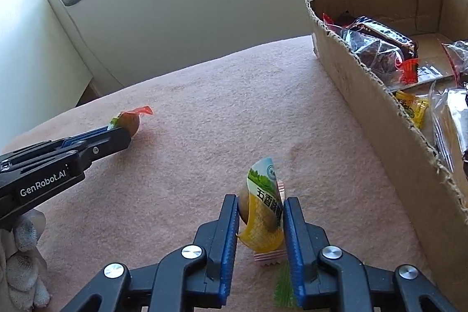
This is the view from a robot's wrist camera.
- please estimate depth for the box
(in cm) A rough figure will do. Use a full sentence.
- Looking through the camera, the box is about 9 centimetres away.
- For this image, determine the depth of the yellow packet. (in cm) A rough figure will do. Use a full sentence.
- The range from the camera to the yellow packet is 10 centimetres.
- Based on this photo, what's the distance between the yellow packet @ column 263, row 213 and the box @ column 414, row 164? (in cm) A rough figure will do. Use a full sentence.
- As the crow flies, the yellow packet to the box is 7 centimetres.
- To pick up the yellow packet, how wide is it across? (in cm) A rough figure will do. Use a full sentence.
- A grasp on the yellow packet requires a jaw opening of about 2 centimetres.
